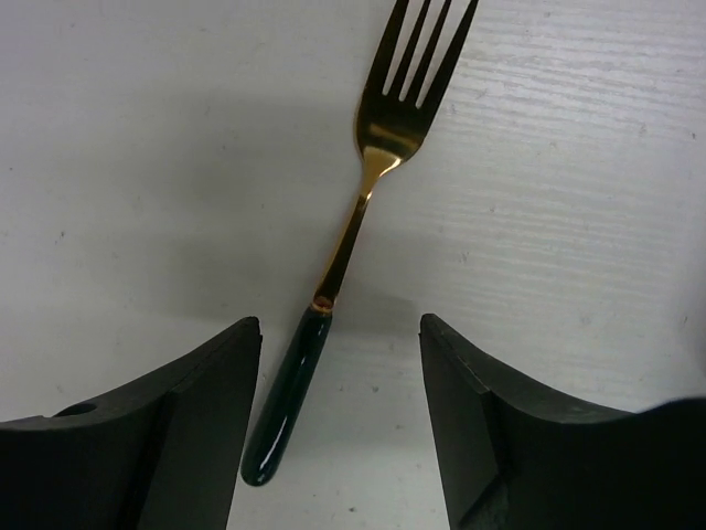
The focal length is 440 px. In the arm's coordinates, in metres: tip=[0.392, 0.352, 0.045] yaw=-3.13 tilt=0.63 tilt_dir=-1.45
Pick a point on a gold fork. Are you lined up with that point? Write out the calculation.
Gold fork: pixel (393, 124)
Where the gripper would land if lowered vertically: (344, 310)
Error right in the image: about 0.018 m
Error up in the image: about 0.065 m
Image right, in the arm's axes = (cos(yaw), sin(yaw)) = (cos(-3.13), sin(-3.13)) = (-1.000, -0.012)
Image up, in the arm's axes = (-sin(yaw), cos(yaw)) = (0.012, -1.000)
Move = error right * image right + error up * image up = 0.018 * (-1.000, -0.012) + 0.065 * (0.012, -1.000) = (-0.017, -0.065) m
Target = tip + move = (0.392, 0.352) + (-0.017, -0.065) = (0.375, 0.287) m
Distance to move = sqrt((-0.017)^2 + (-0.065)^2) = 0.067 m
Lined up (within 0.02 m)? 0.067 >= 0.02, so no
